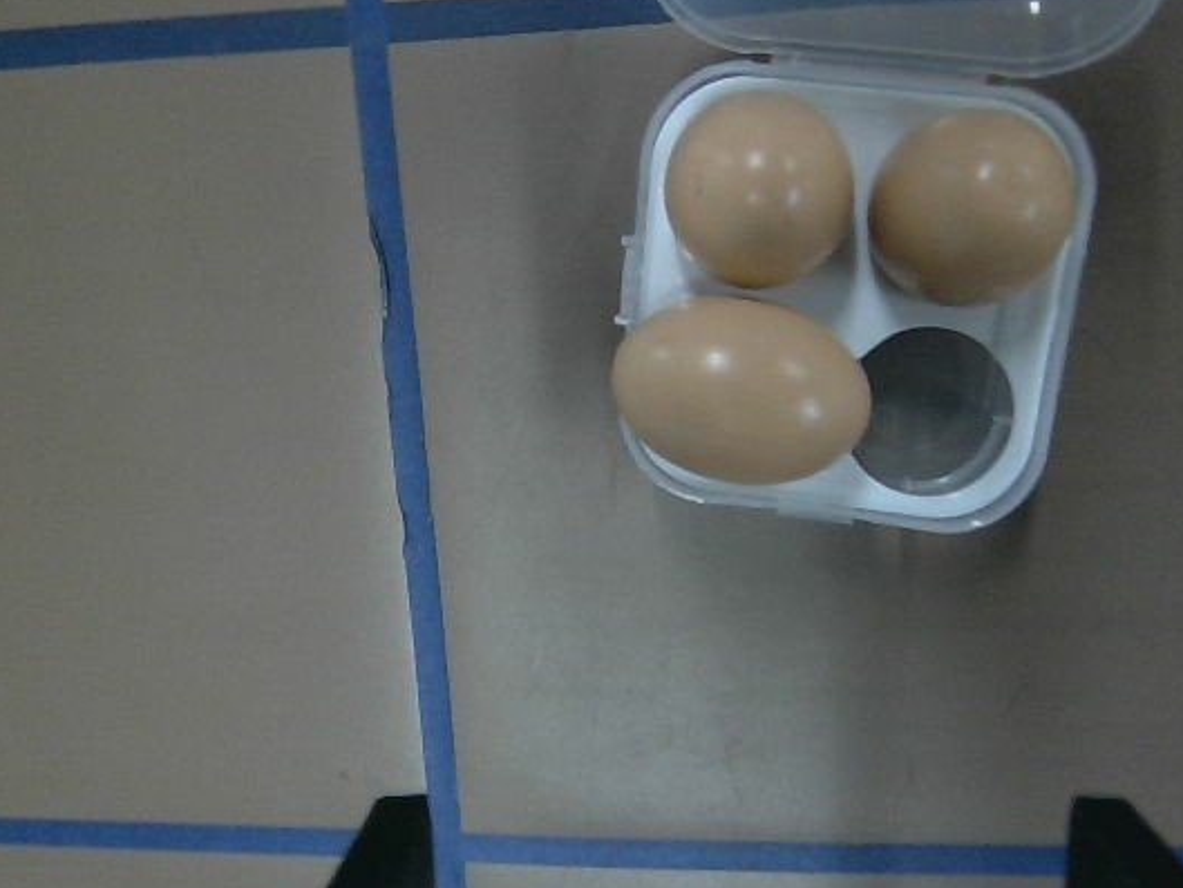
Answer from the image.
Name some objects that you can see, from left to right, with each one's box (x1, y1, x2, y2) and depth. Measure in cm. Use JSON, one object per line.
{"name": "brown egg", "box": [613, 297, 870, 483], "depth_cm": 22.0}
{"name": "brown egg", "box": [664, 89, 854, 289], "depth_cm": 21.3}
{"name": "brown egg", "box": [870, 110, 1076, 304], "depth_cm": 21.1}

